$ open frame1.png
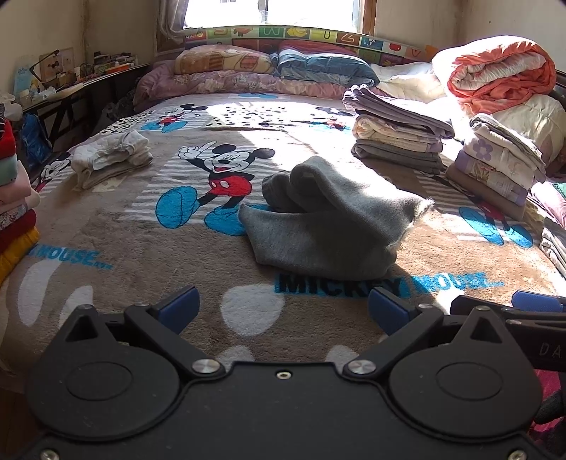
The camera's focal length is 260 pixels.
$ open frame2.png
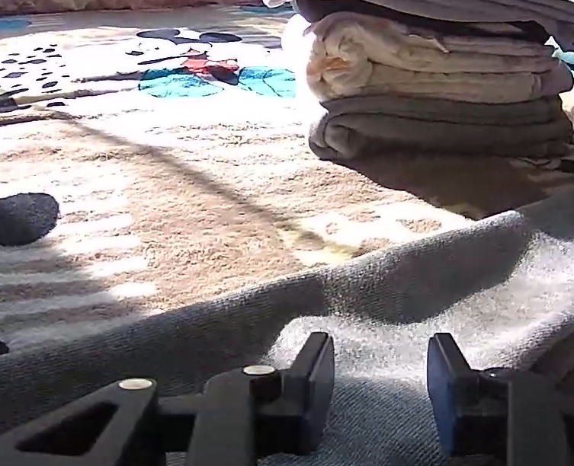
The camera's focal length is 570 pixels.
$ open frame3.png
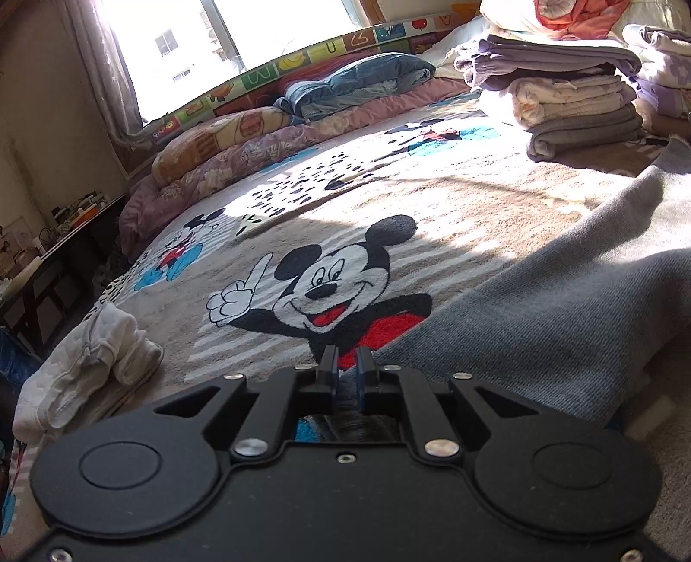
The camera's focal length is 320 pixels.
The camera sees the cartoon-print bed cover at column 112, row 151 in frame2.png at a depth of 40.7 cm.
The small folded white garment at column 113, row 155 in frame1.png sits 51.6 cm from the camera.
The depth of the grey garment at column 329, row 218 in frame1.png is 34.3 cm.
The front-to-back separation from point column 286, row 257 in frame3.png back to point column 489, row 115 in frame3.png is 5.9 cm.
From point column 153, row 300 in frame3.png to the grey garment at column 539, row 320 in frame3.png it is 50.7 cm.
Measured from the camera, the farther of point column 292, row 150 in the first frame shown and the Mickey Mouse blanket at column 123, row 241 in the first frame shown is point column 292, row 150 in the first frame shown.
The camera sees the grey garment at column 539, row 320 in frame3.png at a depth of 13.1 cm.
